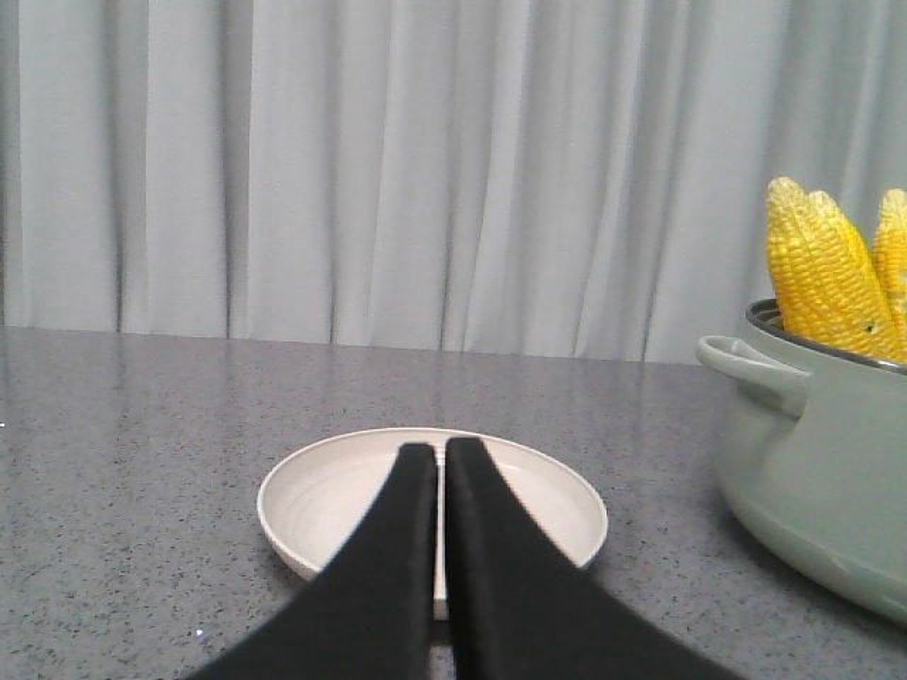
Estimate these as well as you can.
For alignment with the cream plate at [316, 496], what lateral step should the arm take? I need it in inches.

left by 2.7 in

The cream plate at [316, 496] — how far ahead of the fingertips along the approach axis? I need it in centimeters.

around 25.4 cm

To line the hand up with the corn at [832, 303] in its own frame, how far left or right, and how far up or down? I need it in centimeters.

right by 21.7 cm, down by 6.5 cm

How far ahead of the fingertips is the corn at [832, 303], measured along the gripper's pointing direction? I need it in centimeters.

around 25.0 cm

